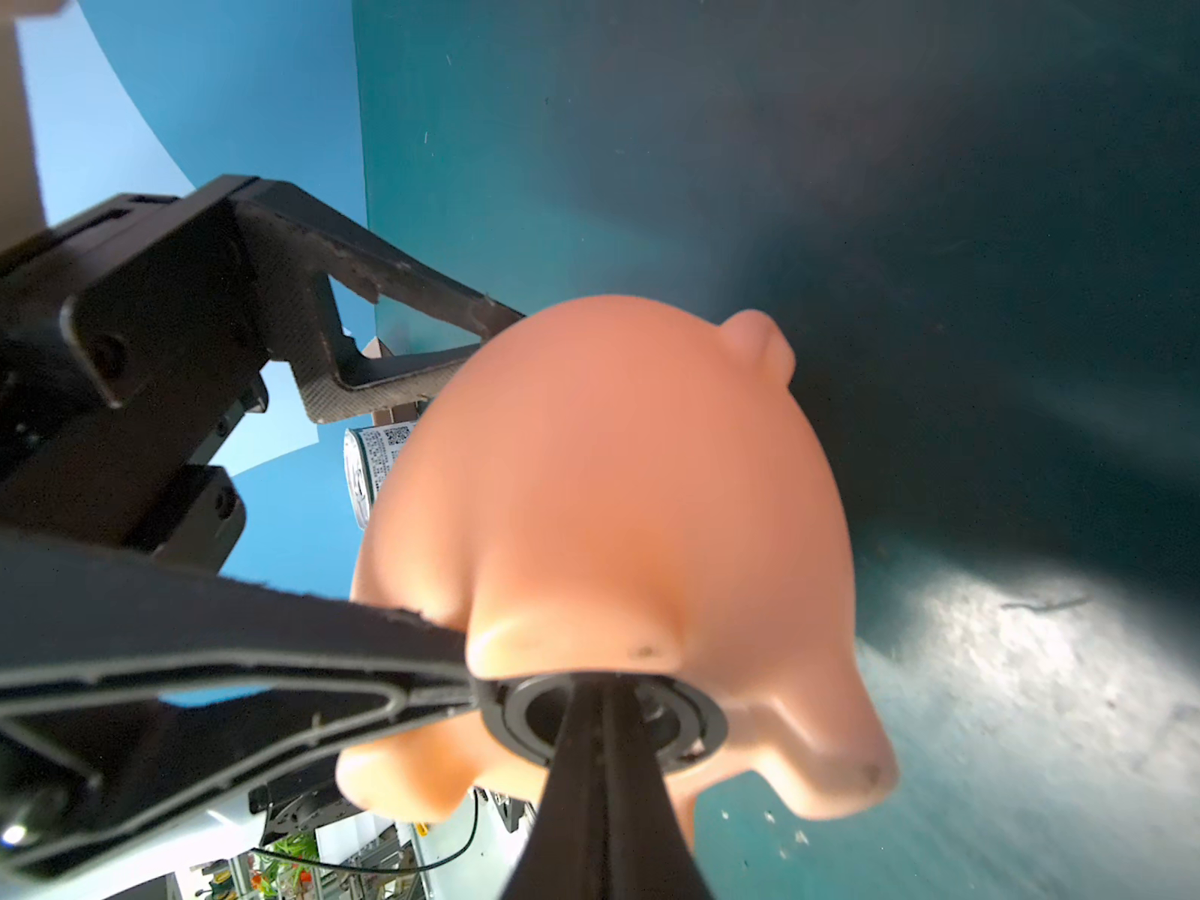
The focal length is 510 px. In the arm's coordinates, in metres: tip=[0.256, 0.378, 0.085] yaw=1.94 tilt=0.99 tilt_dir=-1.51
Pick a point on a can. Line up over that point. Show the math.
Can: pixel (373, 445)
Spot straight below the gripper: (590, 717)
Offset right in the picture ≈ -0.298 m
Offset up in the picture ≈ -0.014 m, after correcting for the viewing angle (in raw pixels, the point is above the landing spot)
Picture right, in the arm's axes = (cos(yaw), sin(yaw)) = (cos(1.94), sin(1.94)) = (-0.361, 0.933)
Picture up, in the arm's axes = (-sin(yaw), cos(yaw)) = (-0.933, -0.361)
Move = offset right × picture right + offset up × picture up = -0.298 × (-0.361, 0.933) + (-0.014) × (-0.933, -0.361) = (0.121, -0.273) m
Target = tip + move = (0.256, 0.378) + (0.121, -0.273) = (0.377, 0.105) m
Distance to move = √(0.121² + (-0.273)²) = 0.299 m
Lined up before the move (within 0.02 m)? 0.299 ≥ 0.02, so no
